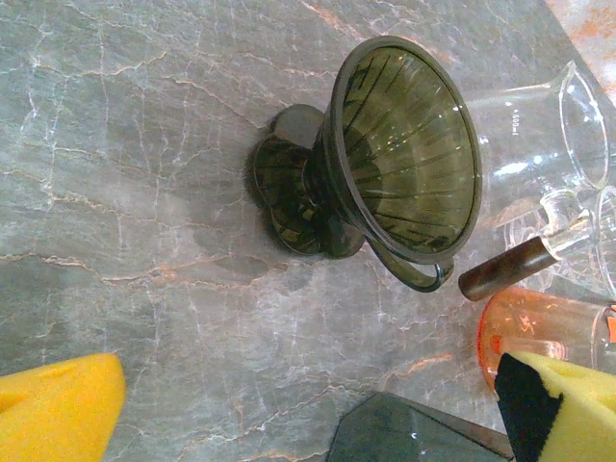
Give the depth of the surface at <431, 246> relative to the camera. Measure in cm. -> 18.2 cm
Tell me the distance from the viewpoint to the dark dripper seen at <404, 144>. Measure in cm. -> 21.7 cm
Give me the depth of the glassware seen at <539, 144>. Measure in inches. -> 14.8 in
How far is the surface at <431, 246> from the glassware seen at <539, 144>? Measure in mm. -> 278 mm
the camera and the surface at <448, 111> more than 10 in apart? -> No
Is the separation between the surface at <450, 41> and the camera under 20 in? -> Yes
